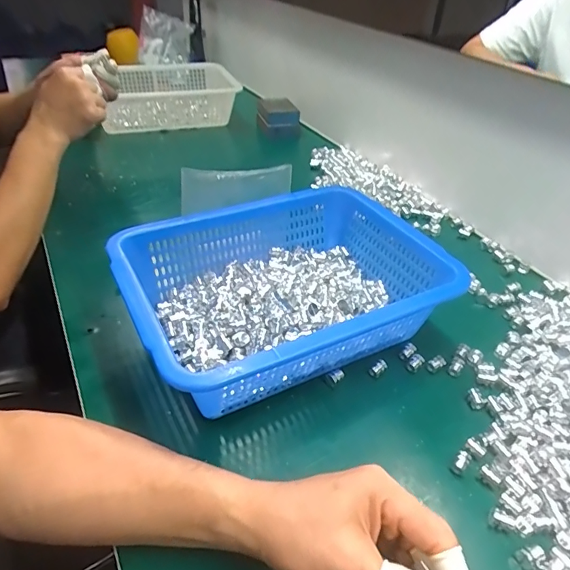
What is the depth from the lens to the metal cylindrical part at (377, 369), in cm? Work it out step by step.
Edge pixels: (385, 361), (370, 376)
True span across the view ≈ 2.1 cm
Span in pixels = √((385 - 370)² + (376 - 361)²) = 21 px
Focal length ≈ 450 px
Distance from the camera = focal length × true span / span in pixels = 450 × 2.1 / 21 = 45.0 cm
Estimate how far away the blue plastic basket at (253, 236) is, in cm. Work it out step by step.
Edge pixels: (154, 363), (441, 246)
True span across the view ≈ 32.0 cm
Span in pixels = √((441 - 154)² + (363 - 246)²) = 310 px
Distance from the camera = focal length × true span / span in pixels = 450 × 32.0 / 310 = 46.5 cm
